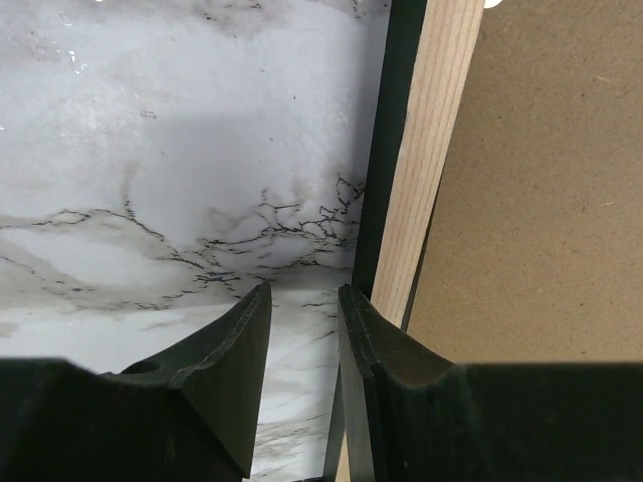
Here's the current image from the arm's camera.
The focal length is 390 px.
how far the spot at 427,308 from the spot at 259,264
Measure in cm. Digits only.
8.3
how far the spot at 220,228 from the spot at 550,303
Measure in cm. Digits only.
17.0
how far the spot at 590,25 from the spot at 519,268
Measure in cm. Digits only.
9.9
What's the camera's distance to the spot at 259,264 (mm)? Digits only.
143
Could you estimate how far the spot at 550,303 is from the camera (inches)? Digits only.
7.9
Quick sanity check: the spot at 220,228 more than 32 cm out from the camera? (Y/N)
N
